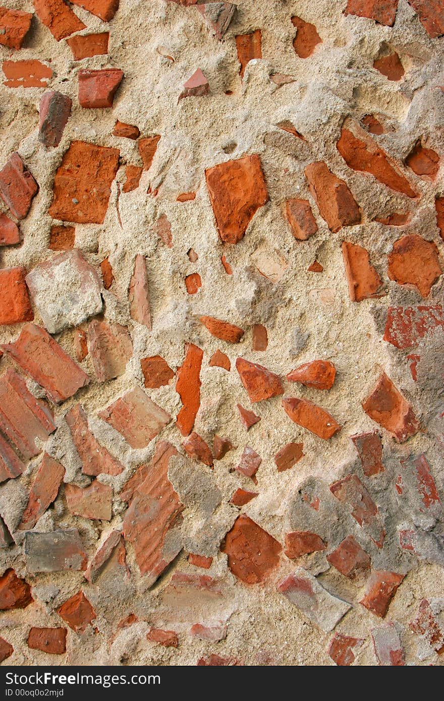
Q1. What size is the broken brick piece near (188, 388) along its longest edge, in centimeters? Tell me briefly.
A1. around 10.4 cm

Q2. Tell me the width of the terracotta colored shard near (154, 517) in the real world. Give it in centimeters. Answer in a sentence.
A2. My estimate is 6.0 cm.

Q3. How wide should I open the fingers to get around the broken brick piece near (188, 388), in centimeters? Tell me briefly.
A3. Something like 2.7 cm.

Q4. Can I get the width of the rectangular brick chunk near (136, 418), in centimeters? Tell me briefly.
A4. 5.8 cm

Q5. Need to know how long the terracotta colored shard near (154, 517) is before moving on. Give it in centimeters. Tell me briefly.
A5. 15.4 cm.

